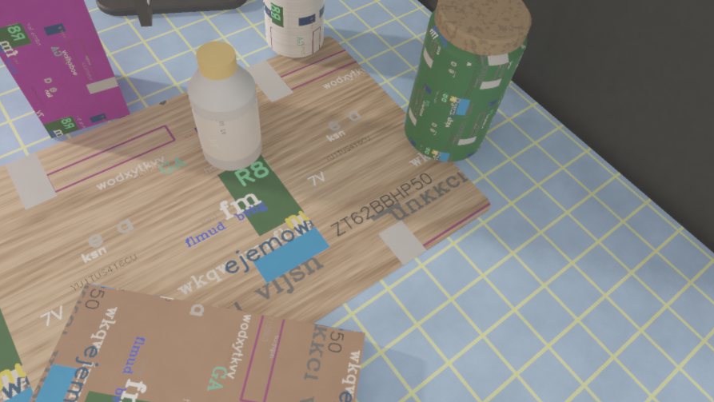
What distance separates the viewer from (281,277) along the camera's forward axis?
43.5 centimetres

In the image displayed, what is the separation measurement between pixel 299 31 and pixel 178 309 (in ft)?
1.00

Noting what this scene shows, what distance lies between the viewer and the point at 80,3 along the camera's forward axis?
1.329 ft

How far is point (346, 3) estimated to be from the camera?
63.6 centimetres

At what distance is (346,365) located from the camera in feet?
1.25

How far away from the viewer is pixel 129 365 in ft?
1.21

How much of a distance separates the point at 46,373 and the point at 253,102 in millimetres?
251

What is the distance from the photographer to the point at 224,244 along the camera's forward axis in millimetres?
447

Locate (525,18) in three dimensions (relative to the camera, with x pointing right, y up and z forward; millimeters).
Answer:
(132, 142, 408)

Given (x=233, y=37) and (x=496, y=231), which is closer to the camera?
(x=496, y=231)

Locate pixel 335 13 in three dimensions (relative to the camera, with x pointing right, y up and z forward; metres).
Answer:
(-0.026, 0.224, 0.624)

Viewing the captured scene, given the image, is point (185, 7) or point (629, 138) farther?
point (185, 7)

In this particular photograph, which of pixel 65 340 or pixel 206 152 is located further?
pixel 206 152

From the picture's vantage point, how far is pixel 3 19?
1.267ft

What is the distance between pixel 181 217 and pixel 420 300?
0.719 ft

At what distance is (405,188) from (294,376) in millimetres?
204

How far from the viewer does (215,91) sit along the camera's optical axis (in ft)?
1.36
